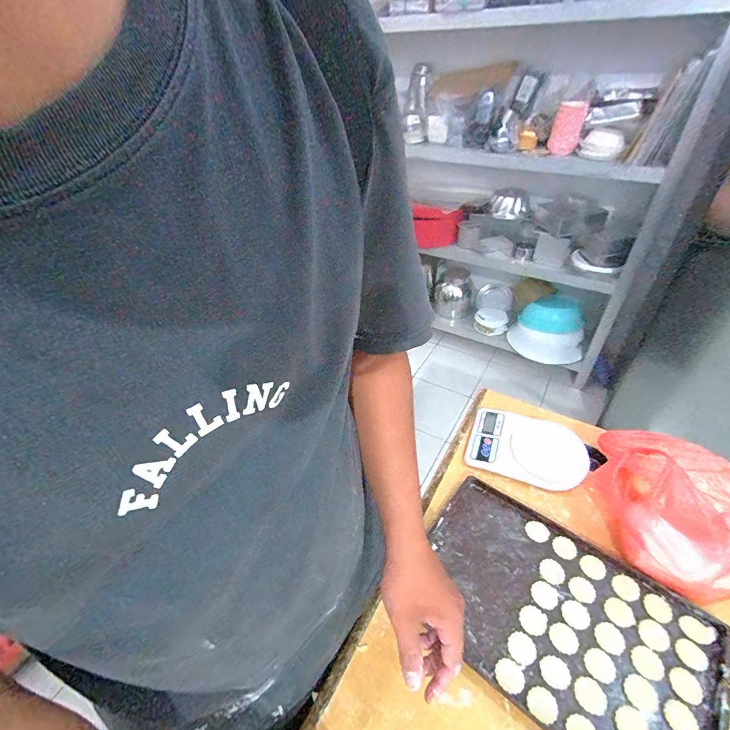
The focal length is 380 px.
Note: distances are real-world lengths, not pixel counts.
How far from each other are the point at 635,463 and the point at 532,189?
1293 mm

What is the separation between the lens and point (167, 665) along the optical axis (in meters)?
0.232

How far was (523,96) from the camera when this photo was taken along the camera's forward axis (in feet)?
4.813

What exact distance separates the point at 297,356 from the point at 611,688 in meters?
0.575

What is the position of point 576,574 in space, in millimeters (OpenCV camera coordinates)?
(307, 305, 552)

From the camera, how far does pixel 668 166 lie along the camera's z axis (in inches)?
48.21

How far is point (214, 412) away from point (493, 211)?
1.828 meters

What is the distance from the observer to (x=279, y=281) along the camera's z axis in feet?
0.611

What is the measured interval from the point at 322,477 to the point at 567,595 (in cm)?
48.0

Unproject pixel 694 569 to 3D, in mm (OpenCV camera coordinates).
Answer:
(436, 271, 501)

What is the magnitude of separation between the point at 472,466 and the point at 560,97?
139.1cm

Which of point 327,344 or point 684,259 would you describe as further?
point 684,259

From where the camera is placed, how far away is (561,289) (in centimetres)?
178.0

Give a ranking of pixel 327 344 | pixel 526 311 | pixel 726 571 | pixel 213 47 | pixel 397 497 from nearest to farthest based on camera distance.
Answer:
pixel 213 47 < pixel 327 344 < pixel 397 497 < pixel 726 571 < pixel 526 311

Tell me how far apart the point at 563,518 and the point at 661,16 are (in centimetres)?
160.1

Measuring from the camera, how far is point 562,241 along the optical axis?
1.582 meters

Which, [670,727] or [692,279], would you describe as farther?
[692,279]

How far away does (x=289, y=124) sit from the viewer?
0.574 feet

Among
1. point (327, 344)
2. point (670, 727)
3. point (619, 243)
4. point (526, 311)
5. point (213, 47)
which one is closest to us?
point (213, 47)

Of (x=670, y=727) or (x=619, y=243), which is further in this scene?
(x=619, y=243)

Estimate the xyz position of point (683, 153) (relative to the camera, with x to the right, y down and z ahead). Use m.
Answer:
(0.989, -0.658, 1.177)

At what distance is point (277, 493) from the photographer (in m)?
0.240

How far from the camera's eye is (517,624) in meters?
0.508
